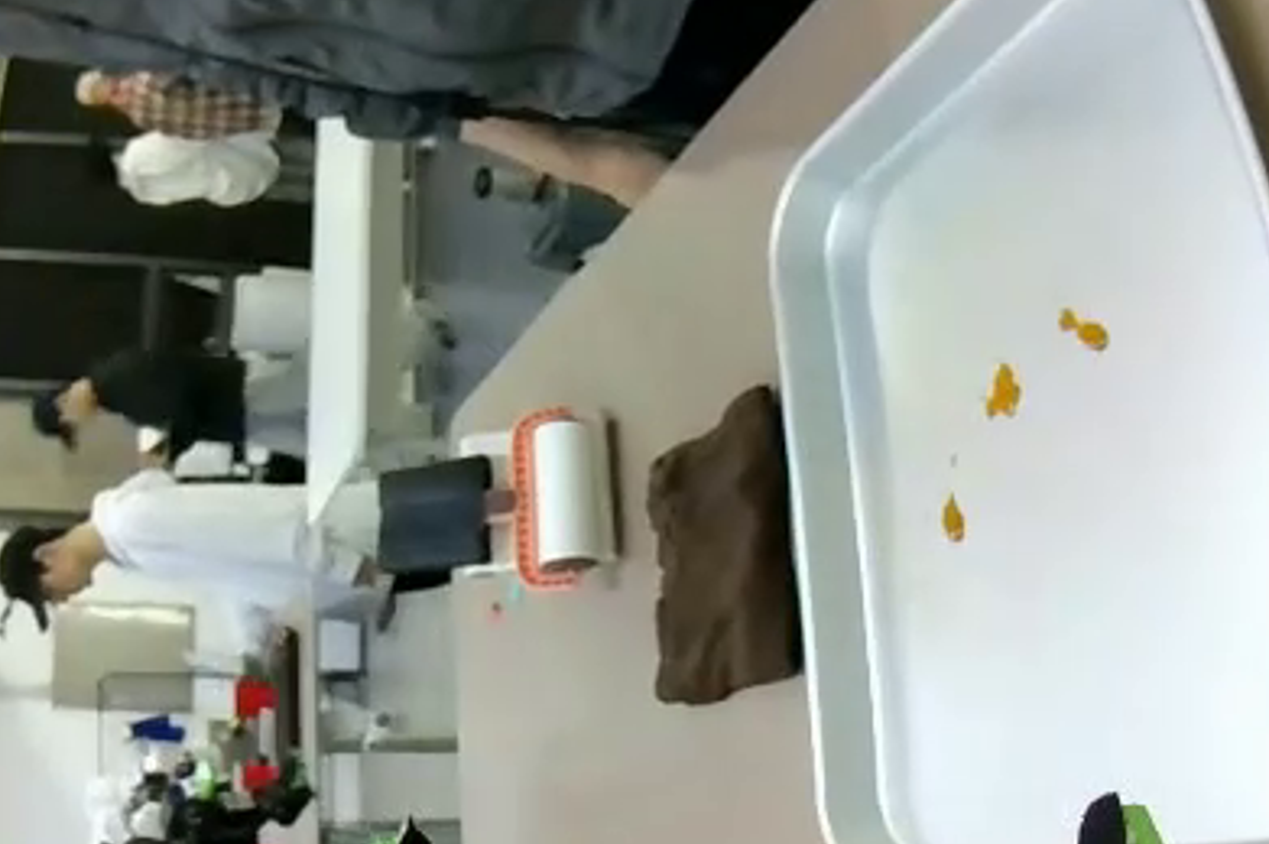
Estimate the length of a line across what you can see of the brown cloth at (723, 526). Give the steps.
Actual span ≈ 15.3 cm
Endpoints: (720, 428), (729, 694)
Apparent span = √((729 - 720)² + (694 - 428)²) = 266 px
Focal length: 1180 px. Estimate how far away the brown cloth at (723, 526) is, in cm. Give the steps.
Distance = focal length × actual span / apparent span = 1180 × 15.3 / 266 = 67.9 cm
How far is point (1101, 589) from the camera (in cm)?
39.8
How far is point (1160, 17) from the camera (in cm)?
36.2
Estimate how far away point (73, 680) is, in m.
5.78
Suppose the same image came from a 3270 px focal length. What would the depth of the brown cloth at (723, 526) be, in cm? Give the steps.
Distance = focal length × actual span / apparent span = 3270 × 15.3 / 266 = 188.1 cm
